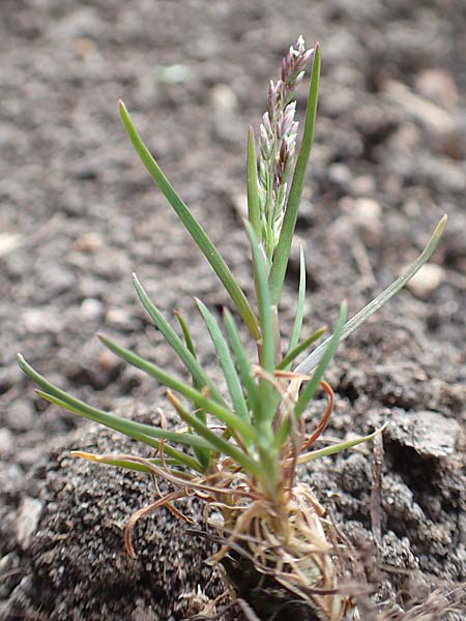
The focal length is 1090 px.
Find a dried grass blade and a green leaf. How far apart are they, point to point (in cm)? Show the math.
Dried grass blade: at (379, 298), depth: about 12.2 cm
Green leaf: at (296, 186), depth: about 12.0 cm
Gap across the image: about 1.5 cm
Depth gap = 12.2 - 12.0 = 0.2 cm
Distance = sqrt(gap across the image^2 + depth gap^2) = sqrt(1.5^2 + 0.2^2) = 1.5 cm
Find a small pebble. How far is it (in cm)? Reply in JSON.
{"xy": [28, 521], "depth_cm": 13.9}
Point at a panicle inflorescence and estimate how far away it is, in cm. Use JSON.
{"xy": [280, 144], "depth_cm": 11.5}
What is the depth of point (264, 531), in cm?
11.4
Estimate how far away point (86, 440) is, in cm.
14.3
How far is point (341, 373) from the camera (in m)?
0.156
